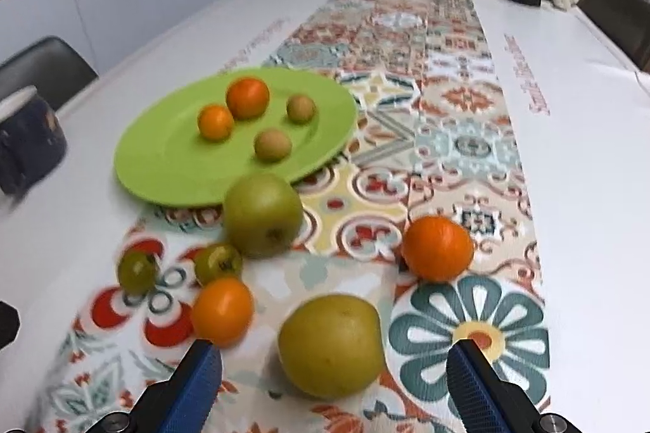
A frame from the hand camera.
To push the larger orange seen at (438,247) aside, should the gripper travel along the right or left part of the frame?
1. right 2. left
1
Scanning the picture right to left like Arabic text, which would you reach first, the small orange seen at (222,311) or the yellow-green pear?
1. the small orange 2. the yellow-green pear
2
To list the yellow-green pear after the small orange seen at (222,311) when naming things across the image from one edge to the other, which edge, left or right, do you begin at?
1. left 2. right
1
